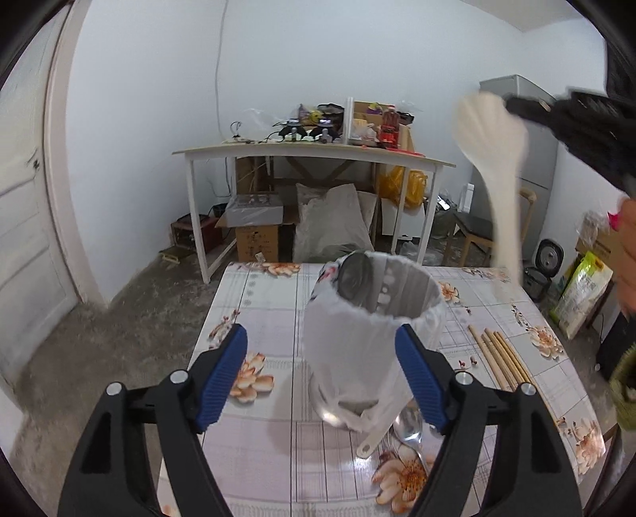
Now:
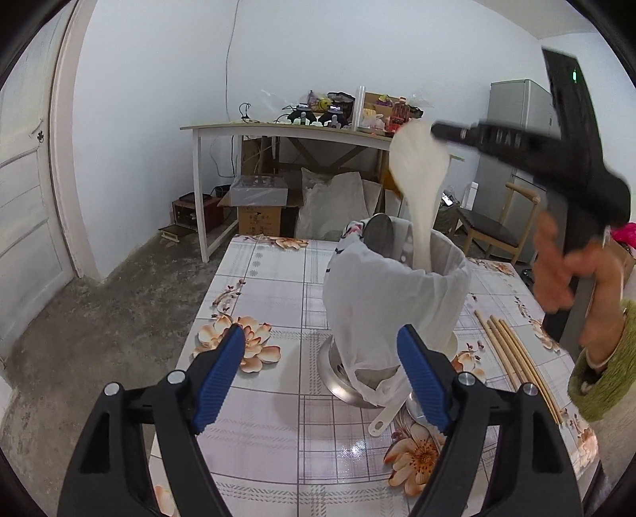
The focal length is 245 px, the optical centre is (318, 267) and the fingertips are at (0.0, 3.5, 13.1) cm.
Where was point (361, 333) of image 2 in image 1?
[338, 371]
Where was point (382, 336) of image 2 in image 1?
[357, 374]
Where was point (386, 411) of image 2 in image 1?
[372, 436]
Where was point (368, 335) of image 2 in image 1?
[342, 375]
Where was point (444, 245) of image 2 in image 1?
[422, 278]
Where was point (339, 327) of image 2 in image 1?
[320, 365]
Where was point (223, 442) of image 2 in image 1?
[223, 466]
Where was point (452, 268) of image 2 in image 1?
[429, 304]
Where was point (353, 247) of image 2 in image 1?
[323, 296]
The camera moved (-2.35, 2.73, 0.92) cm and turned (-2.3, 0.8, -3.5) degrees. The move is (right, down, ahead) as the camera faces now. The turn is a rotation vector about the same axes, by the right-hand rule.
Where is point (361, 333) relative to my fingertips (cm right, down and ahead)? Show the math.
Same point in image 1: (338, 371)
Lens distortion: small
With the camera's turn undone = (338, 371) rotated by (2.3, -0.8, 3.5) degrees = (328, 360)
Parallax in x = 328 - 361 = -33 px
Pixels from centre = 328 - 318 = 10 px
Depth = (focal length · move right - pixels from centre · move ahead) / parallax = (245 · (-2.35) - 10 · 0.92) / (-33) = (-575.75 - 9.2) / (-33) = -584.95 / (-33) = 17.7 cm
Right of the camera ≈ 3.2 cm
Down from the camera ≈ 4.9 cm
Offset = (right, down, depth) - fingertips = (3.2, 4.9, 17.7) - (0.0, 3.5, 13.1) = (3.2, 1.4, 4.6) cm
Is that point where the fingertips would close? no
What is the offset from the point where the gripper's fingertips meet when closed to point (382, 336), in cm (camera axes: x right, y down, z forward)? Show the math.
Same point in image 1: (357, 374)
Lens distortion: small
With the camera's turn undone = (357, 374) rotated by (2.3, -0.8, 3.5) degrees = (347, 364)
Parallax in x = 347 - 382 = -35 px
Pixels from centre = 347 - 318 = 29 px
Depth = (focal length · move right - pixels from centre · move ahead) / parallax = (245 · (-2.35) - 29 · 0.92) / (-35) = (-575.75 - 26.68) / (-35) = -602.43 / (-35) = 17.2 cm
Right of the camera ≈ 4.7 cm
Down from the camera ≈ 5.1 cm
Offset = (right, down, depth) - fingertips = (4.7, 5.1, 17.2) - (0.0, 3.5, 13.1) = (4.7, 1.6, 4.1) cm
Is that point where the fingertips would close? no
